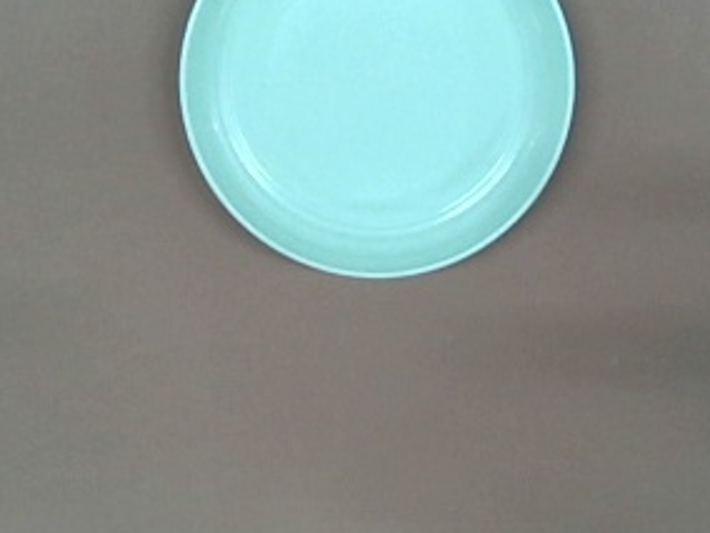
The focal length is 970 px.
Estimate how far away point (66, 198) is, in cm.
53.0
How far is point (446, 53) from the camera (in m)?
0.50
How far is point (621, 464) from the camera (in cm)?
57.3
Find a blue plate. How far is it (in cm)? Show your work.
Pixel: (381, 81)
Edges: (181, 81), (573, 81)
Apparent size = 573 - 181 = 392 px
True size ≈ 19.8 cm
Depth = focal length * true size / apparent size = 970 * 19.8 / 392 = 49.0 cm
